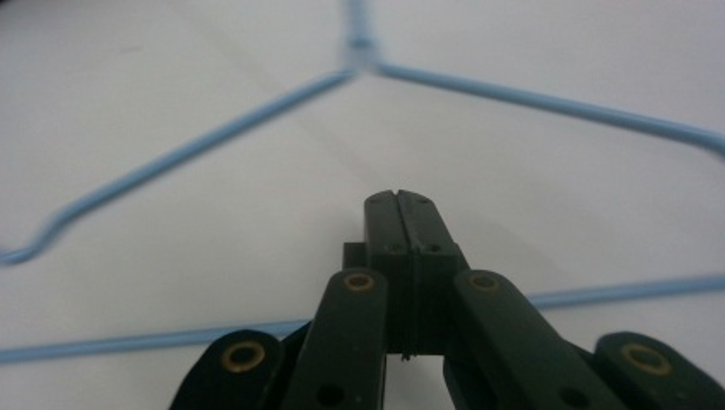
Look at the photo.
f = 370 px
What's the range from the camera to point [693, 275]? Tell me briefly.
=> Point [693, 275] sits about 11.8 cm away.
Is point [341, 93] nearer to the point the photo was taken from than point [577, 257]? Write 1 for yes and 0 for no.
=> 0
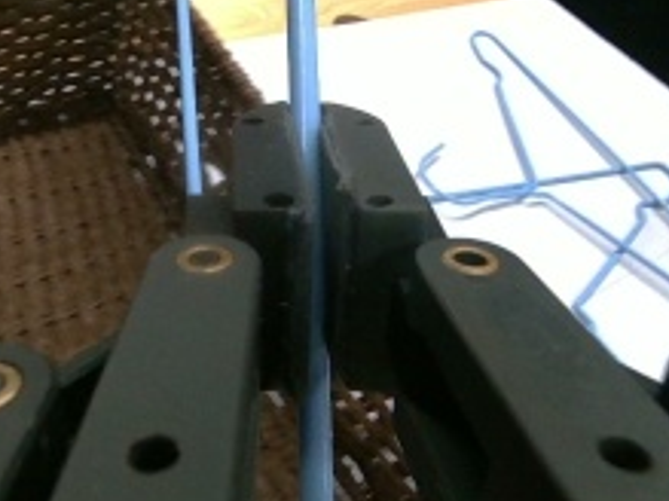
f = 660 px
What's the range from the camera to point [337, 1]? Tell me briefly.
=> Point [337, 1] sits about 63.1 cm away.
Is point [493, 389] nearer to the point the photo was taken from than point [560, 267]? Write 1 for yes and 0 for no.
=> 1
